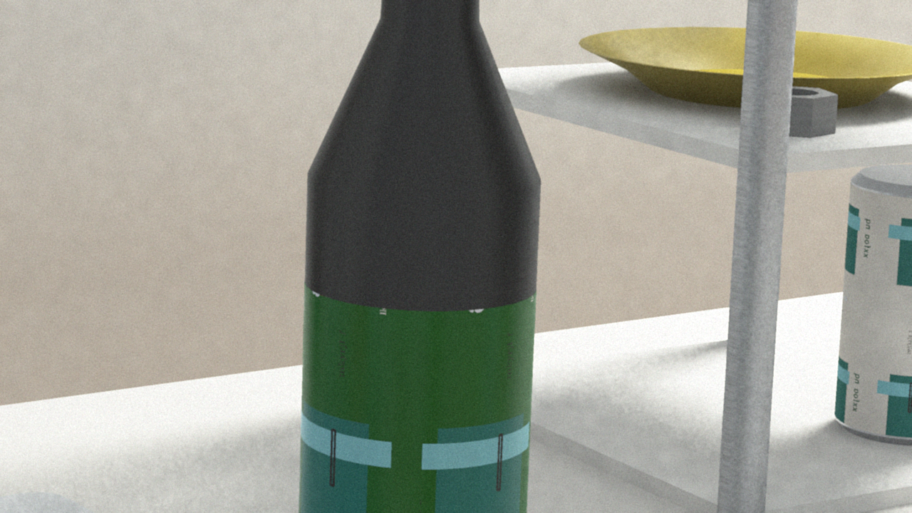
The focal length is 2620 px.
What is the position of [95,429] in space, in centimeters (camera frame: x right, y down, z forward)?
(-16.8, 8.0, 121.9)

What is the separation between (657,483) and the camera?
1.148 m

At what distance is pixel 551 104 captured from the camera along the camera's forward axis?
1193 mm

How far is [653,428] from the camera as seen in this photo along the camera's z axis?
1.225 meters

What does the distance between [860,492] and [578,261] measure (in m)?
0.610

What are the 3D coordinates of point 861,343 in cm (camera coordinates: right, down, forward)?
(18.8, 4.0, 121.2)

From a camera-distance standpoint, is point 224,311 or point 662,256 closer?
point 224,311

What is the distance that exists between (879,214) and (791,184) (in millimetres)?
637

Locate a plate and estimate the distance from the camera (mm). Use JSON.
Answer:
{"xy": [730, 56], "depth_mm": 1295}

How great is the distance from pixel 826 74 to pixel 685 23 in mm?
477

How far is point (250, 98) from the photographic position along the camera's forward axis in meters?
1.563

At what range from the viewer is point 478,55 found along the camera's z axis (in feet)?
2.722

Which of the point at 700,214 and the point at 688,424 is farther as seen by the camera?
the point at 700,214

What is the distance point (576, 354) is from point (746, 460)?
0.313 metres

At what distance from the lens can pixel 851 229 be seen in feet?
3.986

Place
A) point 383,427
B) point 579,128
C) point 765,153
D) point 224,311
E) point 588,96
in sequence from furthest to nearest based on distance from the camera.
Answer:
point 579,128 → point 224,311 → point 588,96 → point 765,153 → point 383,427

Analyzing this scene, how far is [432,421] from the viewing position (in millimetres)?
829

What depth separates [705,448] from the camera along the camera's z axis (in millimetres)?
1196
